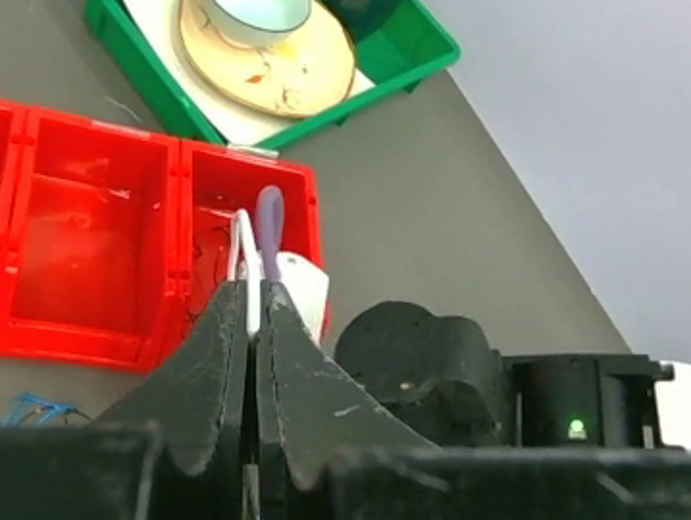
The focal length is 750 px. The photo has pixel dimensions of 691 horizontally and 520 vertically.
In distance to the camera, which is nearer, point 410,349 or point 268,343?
point 268,343

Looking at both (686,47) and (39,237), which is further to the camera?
(686,47)

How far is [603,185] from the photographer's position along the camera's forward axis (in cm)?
88.3

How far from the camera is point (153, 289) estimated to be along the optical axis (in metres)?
0.552

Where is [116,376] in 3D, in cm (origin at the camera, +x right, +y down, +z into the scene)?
(-17.5, 8.9, 56.3)

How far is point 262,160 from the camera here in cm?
62.2

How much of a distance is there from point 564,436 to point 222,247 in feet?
1.170

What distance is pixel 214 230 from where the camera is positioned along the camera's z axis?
66.2cm

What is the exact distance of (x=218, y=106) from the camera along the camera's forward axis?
2.313 ft

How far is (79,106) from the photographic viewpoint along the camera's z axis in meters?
0.654

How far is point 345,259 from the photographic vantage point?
2.388 ft

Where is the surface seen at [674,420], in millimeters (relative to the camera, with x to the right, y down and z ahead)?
(154, 75, 382)

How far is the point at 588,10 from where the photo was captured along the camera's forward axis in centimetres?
83.8

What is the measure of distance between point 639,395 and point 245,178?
35.3cm

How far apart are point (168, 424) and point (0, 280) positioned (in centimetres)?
44.7

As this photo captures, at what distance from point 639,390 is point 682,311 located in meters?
0.504

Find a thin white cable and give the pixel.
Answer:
(243, 245)

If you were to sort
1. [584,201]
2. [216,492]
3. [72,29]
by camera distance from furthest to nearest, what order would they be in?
[584,201] → [72,29] → [216,492]
